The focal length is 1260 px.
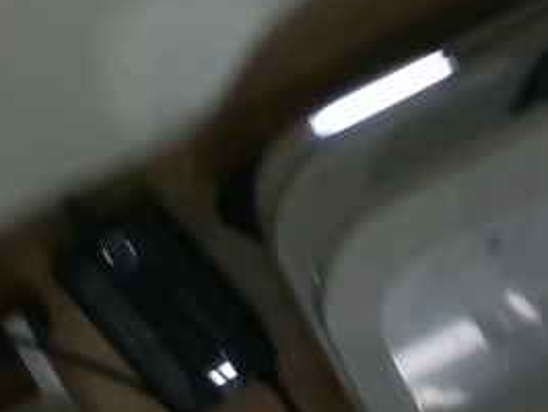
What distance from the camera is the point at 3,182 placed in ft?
1.360

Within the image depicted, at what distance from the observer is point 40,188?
41.7 centimetres

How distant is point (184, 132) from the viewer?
1.382 ft

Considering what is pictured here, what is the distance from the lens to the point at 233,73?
0.418 m

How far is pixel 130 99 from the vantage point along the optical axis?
0.415 meters

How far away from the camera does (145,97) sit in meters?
0.415

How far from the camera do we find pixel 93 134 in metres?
0.415
